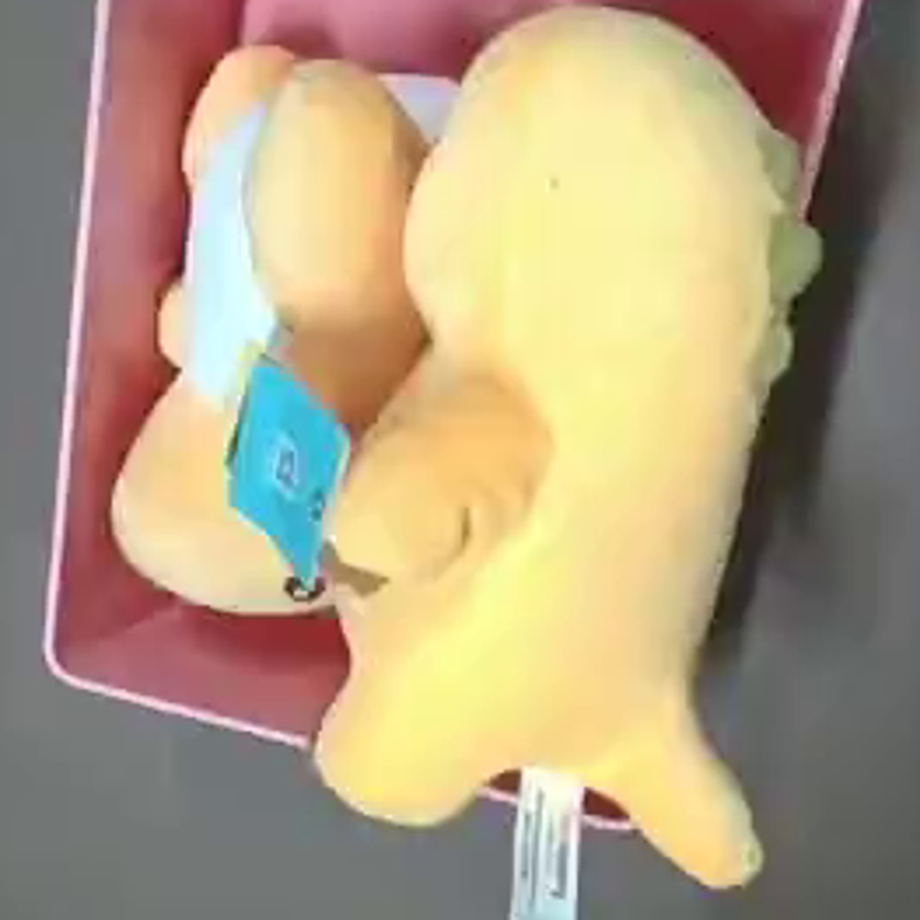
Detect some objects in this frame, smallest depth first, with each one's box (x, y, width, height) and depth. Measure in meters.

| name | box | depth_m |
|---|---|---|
| yellow plush toy | [315, 7, 504, 878] | 0.373 |
| yellow plush toy | [112, 45, 339, 567] | 0.417 |

